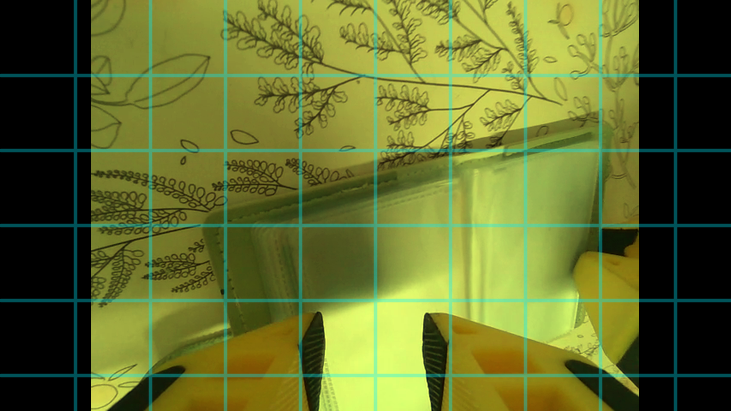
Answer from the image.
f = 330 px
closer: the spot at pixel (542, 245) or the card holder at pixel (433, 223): The card holder at pixel (433, 223).
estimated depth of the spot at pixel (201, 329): 0.097 meters.
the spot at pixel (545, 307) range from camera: 0.157 meters.
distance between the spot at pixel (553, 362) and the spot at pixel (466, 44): 0.093 meters.
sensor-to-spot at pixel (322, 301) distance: 0.102 meters.
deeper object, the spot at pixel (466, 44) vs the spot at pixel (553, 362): The spot at pixel (466, 44).
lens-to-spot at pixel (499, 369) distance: 0.071 meters.
